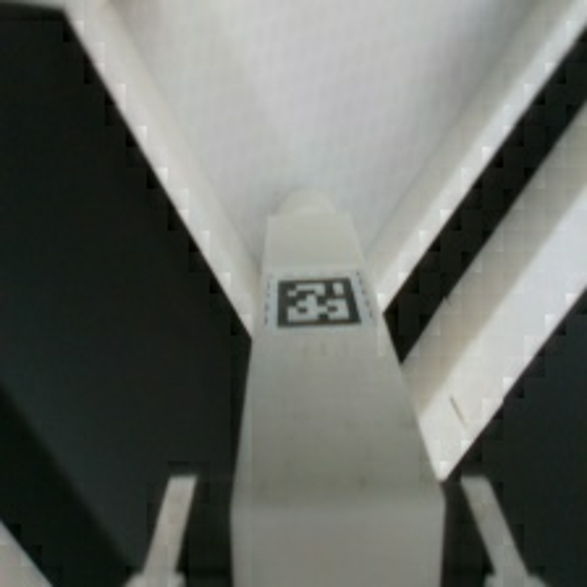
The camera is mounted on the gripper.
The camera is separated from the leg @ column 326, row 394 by 3 inches.
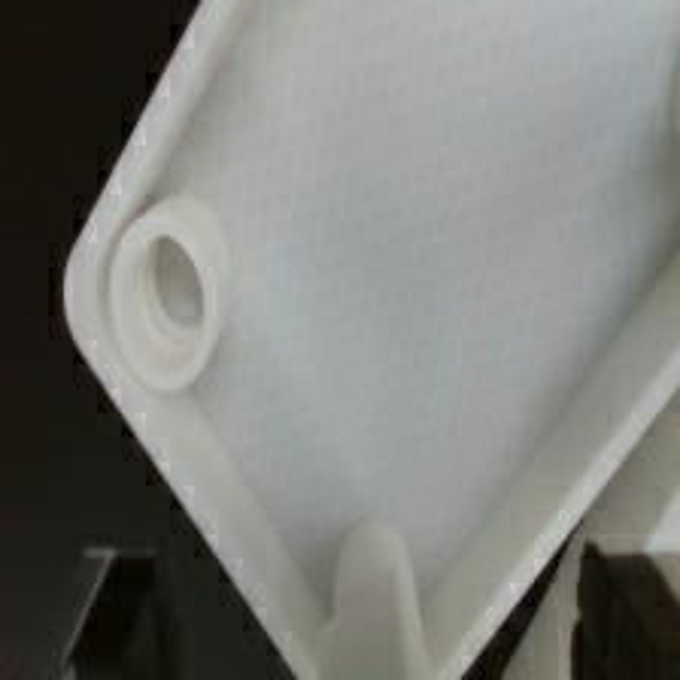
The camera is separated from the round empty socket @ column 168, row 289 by 7 inches.
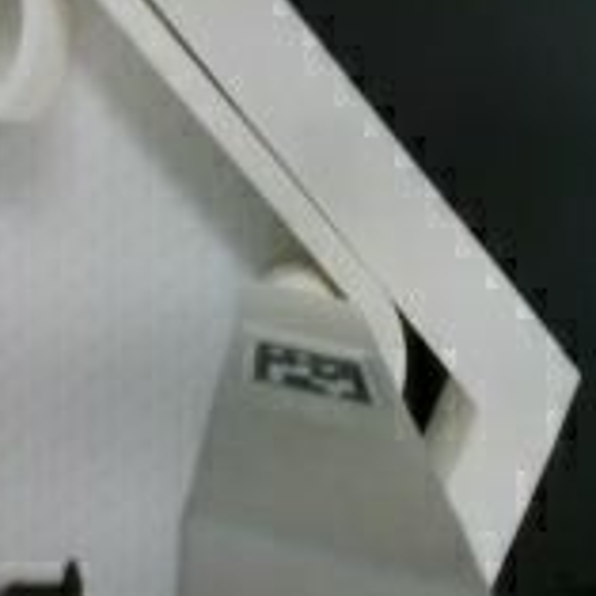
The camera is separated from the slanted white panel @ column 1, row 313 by 7 inches.
